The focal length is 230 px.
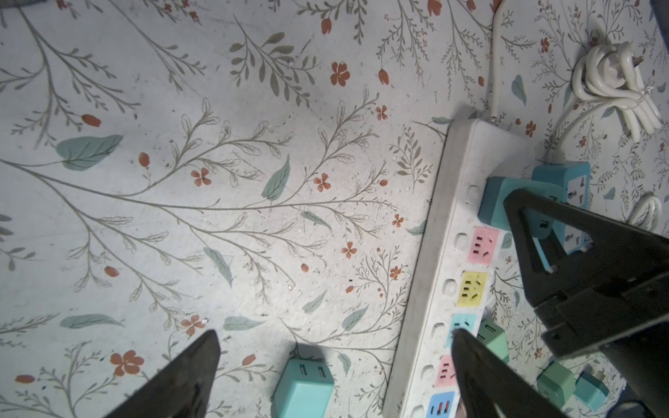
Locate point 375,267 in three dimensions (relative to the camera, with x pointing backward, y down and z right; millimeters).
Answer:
(-226, 52, 38)

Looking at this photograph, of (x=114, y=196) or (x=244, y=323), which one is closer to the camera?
(x=114, y=196)

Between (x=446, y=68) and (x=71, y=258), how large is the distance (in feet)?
1.025

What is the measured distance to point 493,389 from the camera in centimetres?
6.8

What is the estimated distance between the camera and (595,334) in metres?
0.117

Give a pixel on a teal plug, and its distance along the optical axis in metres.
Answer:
(494, 198), 0.205 metres

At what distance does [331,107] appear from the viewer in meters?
0.185

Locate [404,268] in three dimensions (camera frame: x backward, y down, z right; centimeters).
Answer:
(-23.8, 5.6, 7.0)

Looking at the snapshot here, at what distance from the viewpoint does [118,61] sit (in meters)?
0.137

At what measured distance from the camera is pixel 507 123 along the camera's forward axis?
0.833ft

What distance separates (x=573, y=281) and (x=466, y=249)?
86mm

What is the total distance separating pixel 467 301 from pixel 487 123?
6.22 inches

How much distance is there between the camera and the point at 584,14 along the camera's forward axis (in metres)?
0.267

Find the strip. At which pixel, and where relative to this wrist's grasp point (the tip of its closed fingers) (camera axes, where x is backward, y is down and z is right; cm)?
[455, 203], offset (-11.2, -5.6, 10.7)

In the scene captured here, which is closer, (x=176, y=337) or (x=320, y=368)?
(x=176, y=337)

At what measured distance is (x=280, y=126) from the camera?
0.174 m

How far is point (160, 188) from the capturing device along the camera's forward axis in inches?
6.10

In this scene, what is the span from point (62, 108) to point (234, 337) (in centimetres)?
17.6
